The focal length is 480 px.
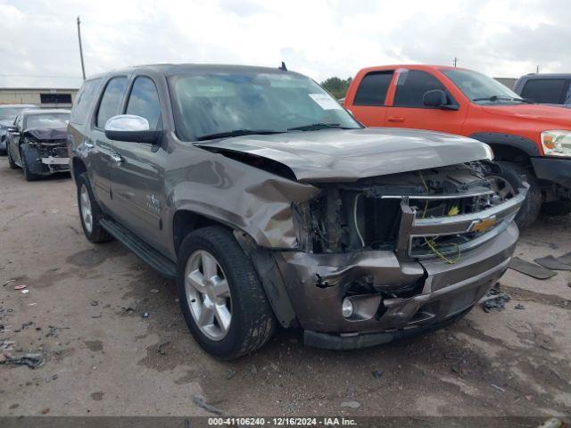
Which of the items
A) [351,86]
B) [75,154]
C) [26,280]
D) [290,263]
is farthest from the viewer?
[351,86]

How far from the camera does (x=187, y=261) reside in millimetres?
3070

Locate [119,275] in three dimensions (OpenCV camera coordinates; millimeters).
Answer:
(-1576, 587, 4527)

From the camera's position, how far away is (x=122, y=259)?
16.3 ft

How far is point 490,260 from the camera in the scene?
2.77 metres

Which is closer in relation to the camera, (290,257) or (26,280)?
(290,257)

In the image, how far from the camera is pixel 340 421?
2.46m

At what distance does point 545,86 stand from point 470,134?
148 inches

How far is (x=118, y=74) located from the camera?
15.0 feet

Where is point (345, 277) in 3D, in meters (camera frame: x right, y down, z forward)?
(0.30, 0.32, 2.37)

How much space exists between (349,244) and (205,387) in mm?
1178

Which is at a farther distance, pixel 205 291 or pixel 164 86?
pixel 164 86

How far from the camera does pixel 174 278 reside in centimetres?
337

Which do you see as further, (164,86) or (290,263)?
(164,86)

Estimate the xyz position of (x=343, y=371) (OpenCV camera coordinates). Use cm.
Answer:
(35, 95, 288)

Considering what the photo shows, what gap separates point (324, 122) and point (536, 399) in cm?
242

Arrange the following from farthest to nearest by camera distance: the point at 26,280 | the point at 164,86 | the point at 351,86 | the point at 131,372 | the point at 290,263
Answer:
the point at 351,86 > the point at 26,280 > the point at 164,86 > the point at 131,372 > the point at 290,263

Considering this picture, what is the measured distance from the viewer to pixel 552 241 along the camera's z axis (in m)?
5.39

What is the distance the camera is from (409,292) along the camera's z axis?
2.49 m

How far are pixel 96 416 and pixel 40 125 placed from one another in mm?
9968

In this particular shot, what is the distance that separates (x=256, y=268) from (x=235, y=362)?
75cm

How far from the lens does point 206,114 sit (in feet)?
11.2

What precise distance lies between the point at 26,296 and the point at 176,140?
2.09m
